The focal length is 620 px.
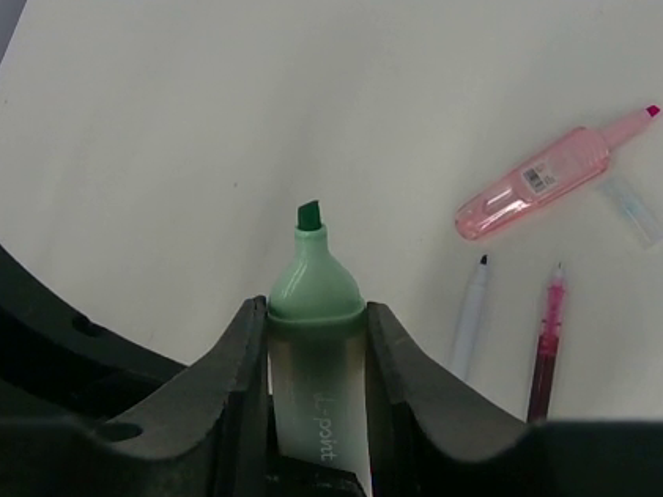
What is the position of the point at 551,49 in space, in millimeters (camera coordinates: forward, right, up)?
(344, 124, 112)

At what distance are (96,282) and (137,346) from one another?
311mm

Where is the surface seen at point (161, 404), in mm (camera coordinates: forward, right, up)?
(86, -24, -22)

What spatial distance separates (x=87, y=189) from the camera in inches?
18.72

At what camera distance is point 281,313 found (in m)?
0.140

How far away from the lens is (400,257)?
0.356 metres

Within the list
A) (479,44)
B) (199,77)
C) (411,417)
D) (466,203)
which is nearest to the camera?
(411,417)

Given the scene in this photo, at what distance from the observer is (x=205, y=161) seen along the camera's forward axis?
1.416 ft

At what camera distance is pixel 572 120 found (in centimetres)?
33.1

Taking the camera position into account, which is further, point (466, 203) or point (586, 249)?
point (466, 203)

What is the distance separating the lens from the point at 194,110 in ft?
1.463

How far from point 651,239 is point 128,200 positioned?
0.345 m

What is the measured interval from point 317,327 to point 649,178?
243 millimetres

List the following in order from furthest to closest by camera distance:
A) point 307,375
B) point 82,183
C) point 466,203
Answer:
point 82,183
point 466,203
point 307,375

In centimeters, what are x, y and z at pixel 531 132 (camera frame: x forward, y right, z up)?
(33.9, 11.0, 6.4)

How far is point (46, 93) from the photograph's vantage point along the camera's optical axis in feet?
1.708

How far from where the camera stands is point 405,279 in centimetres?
35.2

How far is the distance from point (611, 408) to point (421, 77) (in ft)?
0.697

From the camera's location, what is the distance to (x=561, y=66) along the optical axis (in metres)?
0.340

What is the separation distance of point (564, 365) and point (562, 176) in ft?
0.314

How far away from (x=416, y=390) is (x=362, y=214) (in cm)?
28.4

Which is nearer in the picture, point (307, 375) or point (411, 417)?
point (411, 417)
